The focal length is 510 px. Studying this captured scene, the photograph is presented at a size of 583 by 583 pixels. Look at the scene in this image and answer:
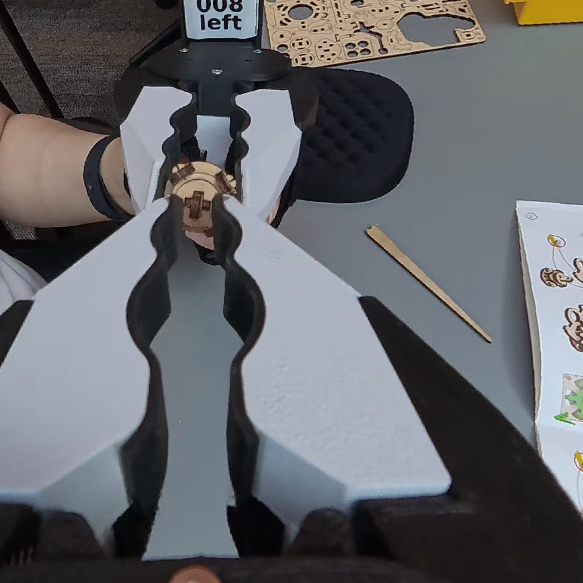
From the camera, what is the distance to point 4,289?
381mm

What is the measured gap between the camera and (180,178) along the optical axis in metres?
0.149

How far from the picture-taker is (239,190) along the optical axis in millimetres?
171

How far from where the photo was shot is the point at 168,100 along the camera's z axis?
216mm

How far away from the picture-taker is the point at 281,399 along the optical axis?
0.078m

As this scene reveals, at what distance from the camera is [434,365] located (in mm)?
88

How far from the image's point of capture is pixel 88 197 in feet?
1.238

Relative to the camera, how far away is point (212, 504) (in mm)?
299

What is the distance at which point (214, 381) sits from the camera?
0.329m
